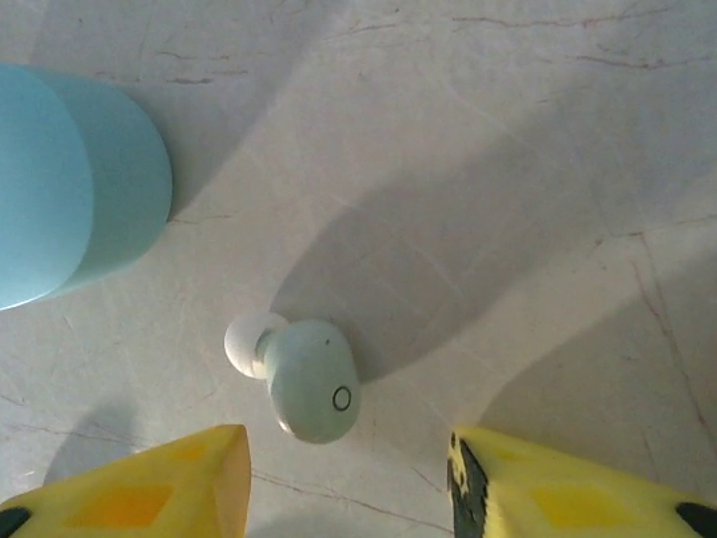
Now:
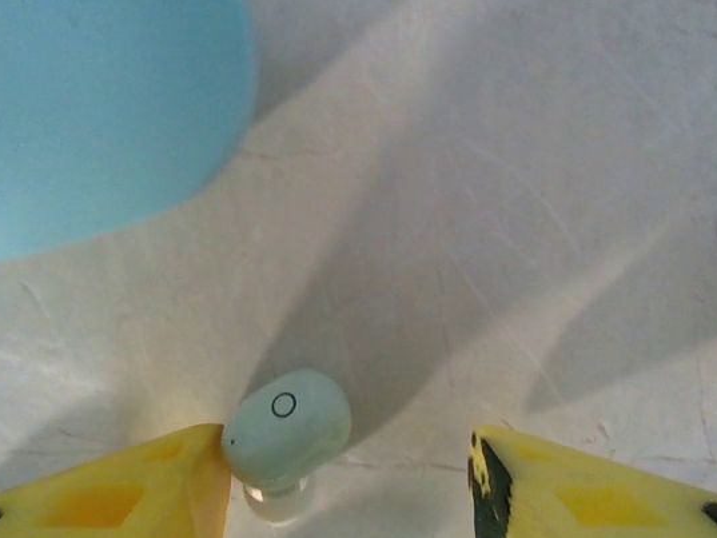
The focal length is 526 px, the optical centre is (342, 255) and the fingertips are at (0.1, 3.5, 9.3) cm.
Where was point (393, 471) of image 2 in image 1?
[320, 499]
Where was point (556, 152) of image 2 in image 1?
[425, 202]
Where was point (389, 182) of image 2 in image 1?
[278, 237]
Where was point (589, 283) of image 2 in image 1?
[486, 335]
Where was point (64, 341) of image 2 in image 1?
[88, 357]
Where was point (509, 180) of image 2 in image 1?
[383, 232]
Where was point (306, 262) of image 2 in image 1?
[226, 305]
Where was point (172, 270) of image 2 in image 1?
[141, 309]
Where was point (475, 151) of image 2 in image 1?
[347, 206]
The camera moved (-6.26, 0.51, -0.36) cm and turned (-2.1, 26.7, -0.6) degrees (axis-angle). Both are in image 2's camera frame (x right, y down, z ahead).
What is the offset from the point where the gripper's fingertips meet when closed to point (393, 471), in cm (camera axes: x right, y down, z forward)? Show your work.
In image 1: (320, 499)
Lens distortion: small
Corrected for the turn = (320, 499) rotated by (2.1, -26.7, 0.6) degrees = (49, 507)
Disparity in x = 49 - 393 = -344 px
Pixels from centre = 49 - 342 = -293 px
Depth = (focal length * move right - pixels from centre * move ahead) / disparity = (526 * (-6.26) - (-293) * (-0.36)) / (-344) = (-3292.76 - 105.48) / (-344) = -3398.24 / (-344) = 9.9 cm
Right of the camera = (x - centre x) * depth / focal length = (393 - 342) * 9.9 / 526 = 1.0 cm
Down from the camera = (y - centre y) * depth / focal length = (471 - 255) * 9.9 / 526 = 4.1 cm
Offset = (right, down, depth) - fingertips = (1.0, 4.1, 9.9) - (0.1, 3.5, 9.3) = (0.9, 0.6, 0.6) cm
If I closed now, would that point be between the fingertips? yes
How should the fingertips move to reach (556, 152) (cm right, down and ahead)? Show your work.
In image 1: (425, 202)
Lens distortion: small
Corrected for the turn = (425, 202) rotated by (2.1, -26.7, 0.6) degrees = (174, 179)
Disparity in x = 174 - 556 = -382 px
Pixels from centre = 174 - 342 = -168 px
Depth = (focal length * move right - pixels from centre * move ahead) / disparity = (526 * (-6.26) - (-168) * (-0.36)) / (-382) = (-3292.76 - 60.48) / (-382) = -3353.24 / (-382) = 8.8 cm
Right of the camera = (x - centre x) * depth / focal length = (556 - 342) * 8.8 / 526 = 3.6 cm
Down from the camera = (y - centre y) * depth / focal length = (152 - 255) * 8.8 / 526 = -1.7 cm
Offset = (right, down, depth) - fingertips = (3.6, -1.7, 8.8) - (0.1, 3.5, 9.3) = (3.5, -5.2, -0.5) cm
If I closed now, would that point be between the fingertips? no
